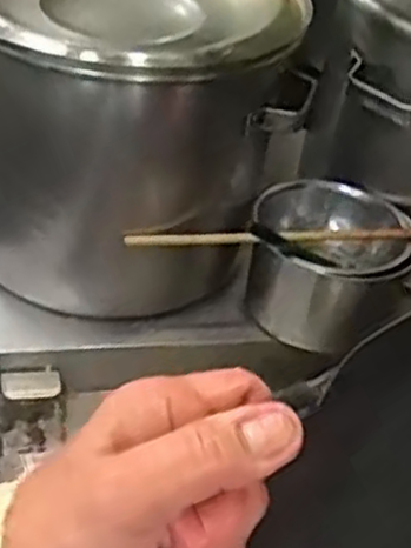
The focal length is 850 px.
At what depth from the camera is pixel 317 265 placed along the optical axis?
35.49 inches

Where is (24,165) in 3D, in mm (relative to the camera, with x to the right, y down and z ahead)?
(-189, -114, 877)

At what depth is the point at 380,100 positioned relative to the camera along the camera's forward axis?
35.41 inches

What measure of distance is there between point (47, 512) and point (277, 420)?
0.086 meters

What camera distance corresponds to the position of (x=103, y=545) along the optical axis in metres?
0.291

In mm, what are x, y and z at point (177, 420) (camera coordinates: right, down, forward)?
(-11, 53, 313)

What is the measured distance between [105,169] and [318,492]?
1.707 ft

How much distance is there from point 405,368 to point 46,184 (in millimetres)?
598

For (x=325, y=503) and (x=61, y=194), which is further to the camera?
(x=61, y=194)

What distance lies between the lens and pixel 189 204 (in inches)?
35.00

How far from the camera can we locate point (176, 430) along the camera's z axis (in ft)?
1.002

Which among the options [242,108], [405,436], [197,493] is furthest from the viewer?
[242,108]

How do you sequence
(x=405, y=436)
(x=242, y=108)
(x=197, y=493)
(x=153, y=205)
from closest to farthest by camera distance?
(x=197, y=493) < (x=405, y=436) < (x=242, y=108) < (x=153, y=205)

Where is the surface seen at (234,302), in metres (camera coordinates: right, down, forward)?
(0.032, 0.032, 0.959)

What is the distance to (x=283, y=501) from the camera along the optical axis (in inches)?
16.34

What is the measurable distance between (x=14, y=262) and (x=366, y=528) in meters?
0.595

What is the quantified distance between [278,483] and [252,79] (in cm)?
46.3

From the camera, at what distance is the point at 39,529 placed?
0.294m

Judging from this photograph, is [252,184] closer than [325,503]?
No

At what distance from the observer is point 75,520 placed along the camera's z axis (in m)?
0.287

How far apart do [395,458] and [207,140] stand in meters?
0.469

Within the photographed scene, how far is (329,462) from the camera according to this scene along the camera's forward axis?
1.353 ft

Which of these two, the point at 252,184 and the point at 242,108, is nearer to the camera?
the point at 242,108
